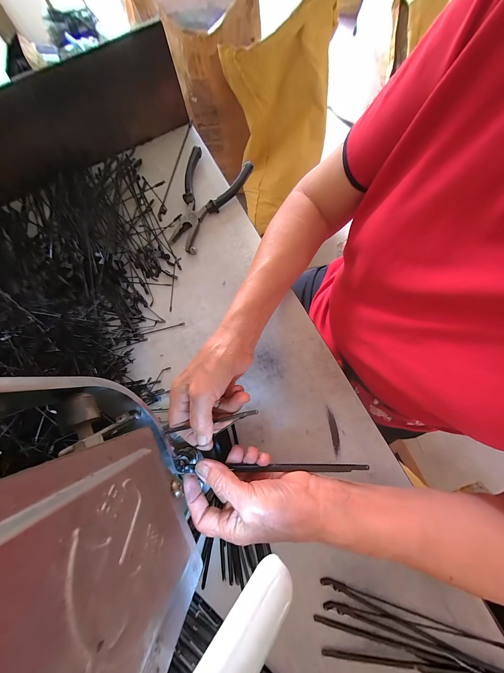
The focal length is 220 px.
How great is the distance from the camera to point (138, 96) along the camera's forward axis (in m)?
0.341

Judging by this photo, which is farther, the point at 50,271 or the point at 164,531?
the point at 50,271

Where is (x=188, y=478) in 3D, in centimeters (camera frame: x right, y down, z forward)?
(-6.4, 14.4, 22.5)

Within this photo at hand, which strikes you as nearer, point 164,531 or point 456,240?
point 164,531

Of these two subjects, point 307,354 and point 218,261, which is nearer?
point 307,354

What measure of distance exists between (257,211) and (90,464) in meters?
1.170

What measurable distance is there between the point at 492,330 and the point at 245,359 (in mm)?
198

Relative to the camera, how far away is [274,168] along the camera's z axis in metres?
0.944

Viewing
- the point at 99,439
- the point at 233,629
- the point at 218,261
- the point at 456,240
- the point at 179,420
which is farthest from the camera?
the point at 218,261

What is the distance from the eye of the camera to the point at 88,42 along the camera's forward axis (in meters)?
1.049

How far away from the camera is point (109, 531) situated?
85 millimetres

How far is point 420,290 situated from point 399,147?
0.387 feet

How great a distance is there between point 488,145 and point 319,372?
240mm

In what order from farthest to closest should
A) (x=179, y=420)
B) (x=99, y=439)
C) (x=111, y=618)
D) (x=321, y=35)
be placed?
1. (x=321, y=35)
2. (x=179, y=420)
3. (x=99, y=439)
4. (x=111, y=618)

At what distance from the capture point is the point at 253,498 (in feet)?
0.610

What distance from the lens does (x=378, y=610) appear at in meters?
0.240

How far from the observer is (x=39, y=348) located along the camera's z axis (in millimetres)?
252

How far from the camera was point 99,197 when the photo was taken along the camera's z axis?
34.5cm

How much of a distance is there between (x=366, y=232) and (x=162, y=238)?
0.959ft

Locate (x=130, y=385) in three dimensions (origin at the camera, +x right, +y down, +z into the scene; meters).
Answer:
(-0.167, 0.066, 0.303)

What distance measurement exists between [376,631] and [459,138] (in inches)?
17.94

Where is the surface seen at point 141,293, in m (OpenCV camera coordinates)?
(-0.165, -0.064, 0.330)

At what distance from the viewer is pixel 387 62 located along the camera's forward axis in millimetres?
1029
